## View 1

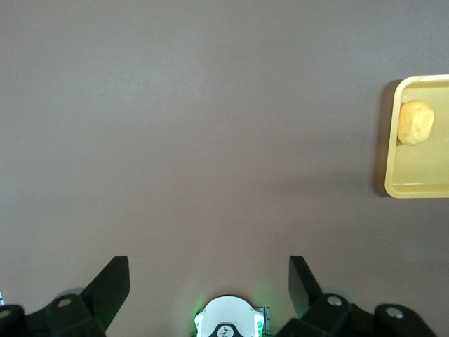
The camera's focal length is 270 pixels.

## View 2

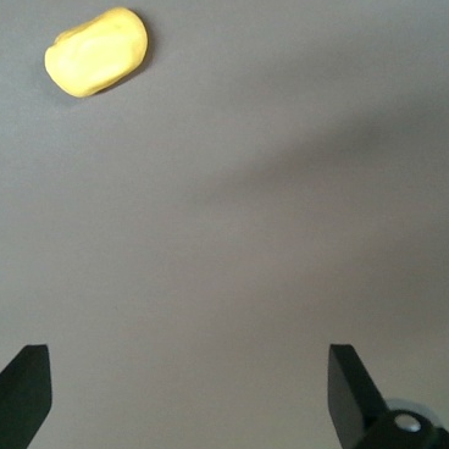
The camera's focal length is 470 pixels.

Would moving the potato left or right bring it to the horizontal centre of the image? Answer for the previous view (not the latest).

left

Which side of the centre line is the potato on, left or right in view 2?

left

